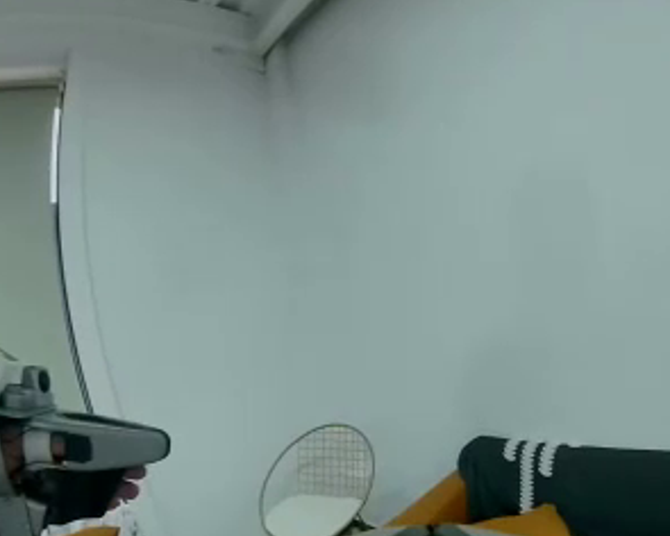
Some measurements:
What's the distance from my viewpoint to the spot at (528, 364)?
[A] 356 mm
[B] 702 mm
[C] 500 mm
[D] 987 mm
[D]
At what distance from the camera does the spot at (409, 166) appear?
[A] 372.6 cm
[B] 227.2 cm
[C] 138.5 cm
[C]
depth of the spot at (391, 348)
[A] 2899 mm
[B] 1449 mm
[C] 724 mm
[B]
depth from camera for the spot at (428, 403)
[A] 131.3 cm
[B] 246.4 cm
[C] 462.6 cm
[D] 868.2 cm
[A]
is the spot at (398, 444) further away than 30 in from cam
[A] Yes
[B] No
[A]
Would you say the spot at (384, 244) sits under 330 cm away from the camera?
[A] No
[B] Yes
[B]
